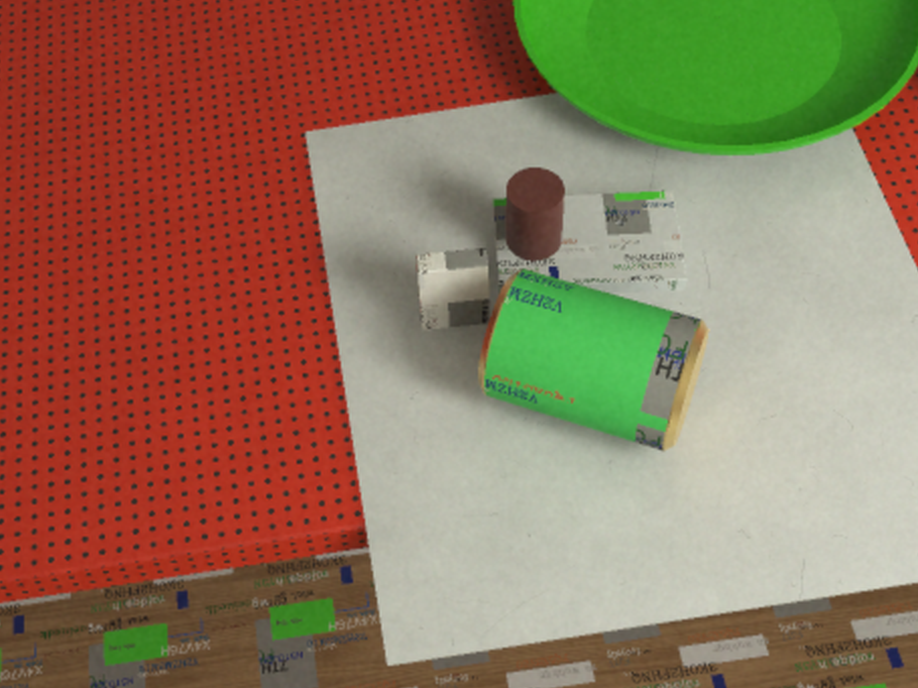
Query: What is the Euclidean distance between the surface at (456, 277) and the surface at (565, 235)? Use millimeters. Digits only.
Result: 96
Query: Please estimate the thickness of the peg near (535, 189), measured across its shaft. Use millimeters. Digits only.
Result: 34
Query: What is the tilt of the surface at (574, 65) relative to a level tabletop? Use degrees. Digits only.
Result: 24
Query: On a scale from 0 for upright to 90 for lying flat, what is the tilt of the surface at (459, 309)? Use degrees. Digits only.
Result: 0
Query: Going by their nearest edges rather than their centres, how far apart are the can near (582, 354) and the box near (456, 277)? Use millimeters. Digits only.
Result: 15
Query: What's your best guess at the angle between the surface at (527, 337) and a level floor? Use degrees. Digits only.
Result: 32
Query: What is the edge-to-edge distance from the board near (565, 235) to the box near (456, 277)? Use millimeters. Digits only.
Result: 10
